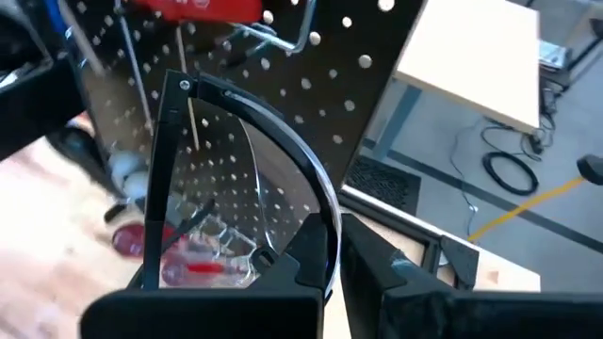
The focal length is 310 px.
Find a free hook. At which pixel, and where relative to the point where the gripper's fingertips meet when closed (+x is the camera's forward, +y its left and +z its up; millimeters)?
[303,35], offset (30, 10, 81)

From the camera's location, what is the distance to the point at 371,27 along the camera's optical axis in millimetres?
123

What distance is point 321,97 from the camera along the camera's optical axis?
16.0 cm

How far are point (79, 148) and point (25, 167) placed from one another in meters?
0.33

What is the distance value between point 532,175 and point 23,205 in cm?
235.5

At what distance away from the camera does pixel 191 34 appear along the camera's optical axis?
173 mm

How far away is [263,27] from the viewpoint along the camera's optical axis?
0.14m

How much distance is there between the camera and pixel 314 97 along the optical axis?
0.16 meters

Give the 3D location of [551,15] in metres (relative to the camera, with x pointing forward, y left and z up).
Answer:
(2.597, -2.153, 1.343)

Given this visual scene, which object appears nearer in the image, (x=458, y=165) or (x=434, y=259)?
(x=434, y=259)

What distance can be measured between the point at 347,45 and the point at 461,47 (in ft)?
3.29

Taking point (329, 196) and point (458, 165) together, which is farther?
point (458, 165)

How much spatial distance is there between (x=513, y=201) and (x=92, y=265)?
202.1 centimetres

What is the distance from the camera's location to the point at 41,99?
0.720 ft

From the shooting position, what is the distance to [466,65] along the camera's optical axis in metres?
0.89

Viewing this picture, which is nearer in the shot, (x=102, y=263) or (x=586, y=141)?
(x=102, y=263)

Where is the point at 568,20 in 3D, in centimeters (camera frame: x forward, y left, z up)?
(255.3, -225.8, 127.9)

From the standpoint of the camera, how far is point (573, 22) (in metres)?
2.54
